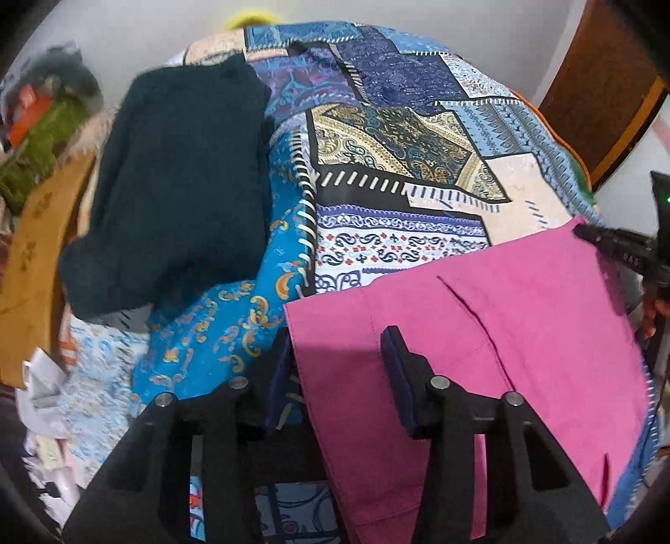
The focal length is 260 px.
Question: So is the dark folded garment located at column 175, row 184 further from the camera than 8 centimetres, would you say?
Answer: Yes.

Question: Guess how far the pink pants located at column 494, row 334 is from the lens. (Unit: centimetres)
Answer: About 12 centimetres.

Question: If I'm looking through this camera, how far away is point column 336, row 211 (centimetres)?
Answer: About 18 centimetres.

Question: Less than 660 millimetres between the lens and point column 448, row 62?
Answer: Yes.

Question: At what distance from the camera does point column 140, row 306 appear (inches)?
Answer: About 6 inches.

